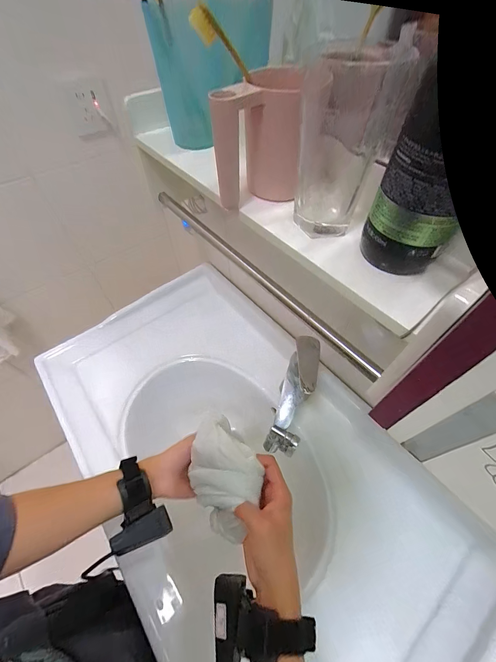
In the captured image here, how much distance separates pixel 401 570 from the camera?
1.355 ft

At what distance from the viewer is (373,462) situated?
49.7cm

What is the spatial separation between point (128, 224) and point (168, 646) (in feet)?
2.637

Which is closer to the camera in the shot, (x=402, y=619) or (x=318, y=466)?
(x=402, y=619)

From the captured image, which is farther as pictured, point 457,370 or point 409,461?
point 409,461

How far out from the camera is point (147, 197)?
2.022 ft

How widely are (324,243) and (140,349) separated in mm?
512

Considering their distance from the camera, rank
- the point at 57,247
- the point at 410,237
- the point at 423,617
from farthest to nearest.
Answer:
the point at 57,247, the point at 423,617, the point at 410,237

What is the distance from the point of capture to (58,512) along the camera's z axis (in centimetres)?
30.8

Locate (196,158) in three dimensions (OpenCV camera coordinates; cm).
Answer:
(-7.6, -25.5, 40.8)

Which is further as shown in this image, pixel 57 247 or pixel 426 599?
pixel 57 247

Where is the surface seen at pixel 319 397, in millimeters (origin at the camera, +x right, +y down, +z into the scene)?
(145, 136, 559)

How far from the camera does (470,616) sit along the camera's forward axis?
0.364 metres

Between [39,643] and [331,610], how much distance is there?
0.371 metres

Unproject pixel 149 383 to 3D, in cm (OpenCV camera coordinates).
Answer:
(-22.2, 12.0, 62.3)

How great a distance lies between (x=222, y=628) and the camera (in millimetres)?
273

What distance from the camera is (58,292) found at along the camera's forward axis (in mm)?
783

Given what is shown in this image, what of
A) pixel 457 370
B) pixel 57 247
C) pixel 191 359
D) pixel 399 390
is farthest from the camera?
pixel 57 247

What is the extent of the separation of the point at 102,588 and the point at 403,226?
0.572 meters

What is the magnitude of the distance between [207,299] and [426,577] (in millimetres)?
642

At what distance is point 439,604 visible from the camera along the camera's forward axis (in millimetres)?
378

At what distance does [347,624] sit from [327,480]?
0.603 feet

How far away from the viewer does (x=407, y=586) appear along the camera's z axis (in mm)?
401
